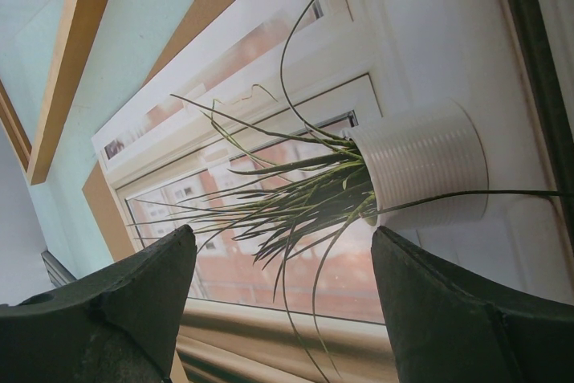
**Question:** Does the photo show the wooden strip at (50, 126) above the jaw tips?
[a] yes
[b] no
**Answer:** a

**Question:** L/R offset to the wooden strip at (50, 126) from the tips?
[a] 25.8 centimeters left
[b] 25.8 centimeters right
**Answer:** a

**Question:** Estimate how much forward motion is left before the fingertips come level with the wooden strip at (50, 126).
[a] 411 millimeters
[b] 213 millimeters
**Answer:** b

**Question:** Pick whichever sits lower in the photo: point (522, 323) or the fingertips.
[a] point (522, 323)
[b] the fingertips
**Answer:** a

